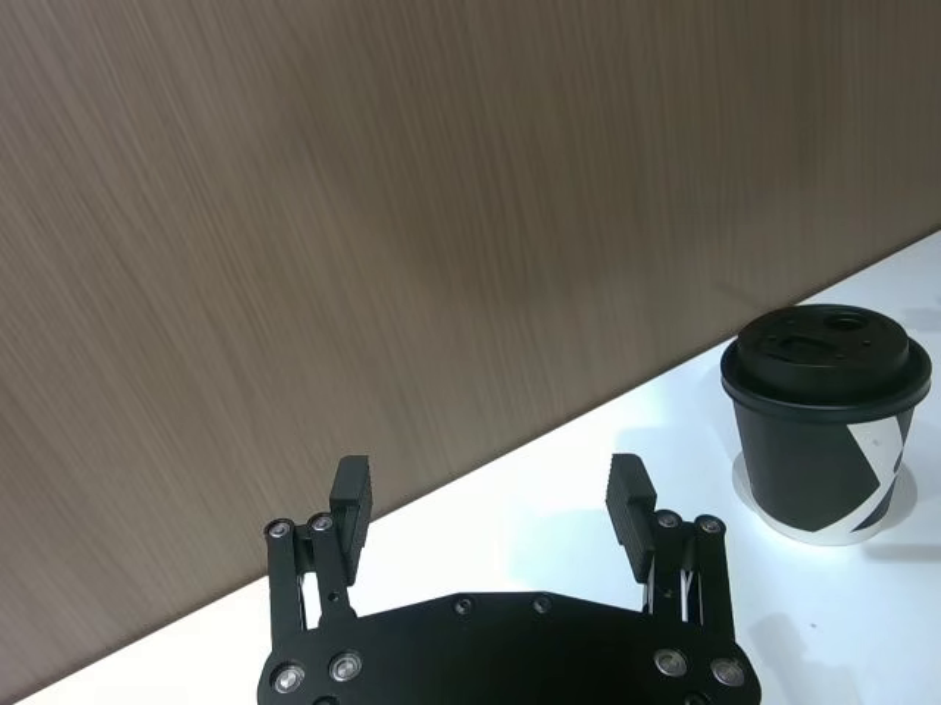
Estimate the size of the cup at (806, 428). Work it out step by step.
Real size ≈ 12.3 cm
Edge pixels: (773, 526), (848, 306)
Apparent size = √((848 − 773)² + (526 − 306)²) = 232 px
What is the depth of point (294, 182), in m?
0.335
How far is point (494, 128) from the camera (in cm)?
37.5
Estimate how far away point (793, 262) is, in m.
0.532
